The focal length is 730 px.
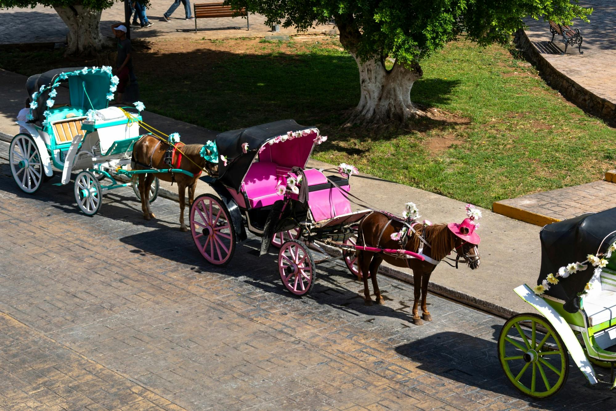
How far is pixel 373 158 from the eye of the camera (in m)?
14.0

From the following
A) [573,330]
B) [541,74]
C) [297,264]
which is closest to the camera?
[573,330]

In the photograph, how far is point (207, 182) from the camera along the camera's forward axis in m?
9.91

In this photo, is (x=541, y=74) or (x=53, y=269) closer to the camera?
(x=53, y=269)

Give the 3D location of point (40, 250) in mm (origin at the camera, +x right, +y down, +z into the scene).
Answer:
(-3886, 648, 10602)

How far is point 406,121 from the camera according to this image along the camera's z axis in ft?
50.7

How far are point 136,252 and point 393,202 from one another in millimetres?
4166

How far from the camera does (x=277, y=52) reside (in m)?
22.5

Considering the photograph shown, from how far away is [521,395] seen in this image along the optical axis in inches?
278

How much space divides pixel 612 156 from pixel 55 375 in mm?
10617

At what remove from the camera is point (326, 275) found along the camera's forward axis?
32.3 feet

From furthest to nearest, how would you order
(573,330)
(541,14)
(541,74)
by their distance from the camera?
(541,74) → (541,14) → (573,330)

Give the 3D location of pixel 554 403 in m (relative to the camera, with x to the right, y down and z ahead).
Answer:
(2.33, 1.87, 6.91)

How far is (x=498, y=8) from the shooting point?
1364 centimetres

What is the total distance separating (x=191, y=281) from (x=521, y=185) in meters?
6.18

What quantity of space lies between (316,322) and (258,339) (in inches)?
30.7

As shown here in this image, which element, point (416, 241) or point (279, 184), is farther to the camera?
point (279, 184)

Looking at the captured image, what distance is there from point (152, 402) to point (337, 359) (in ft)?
6.43

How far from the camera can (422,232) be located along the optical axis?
320 inches

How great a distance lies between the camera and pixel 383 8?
43.0ft

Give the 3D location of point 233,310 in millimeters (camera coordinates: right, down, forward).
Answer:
(-908, 1264, 8844)

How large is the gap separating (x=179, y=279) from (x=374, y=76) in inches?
293

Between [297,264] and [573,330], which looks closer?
[573,330]
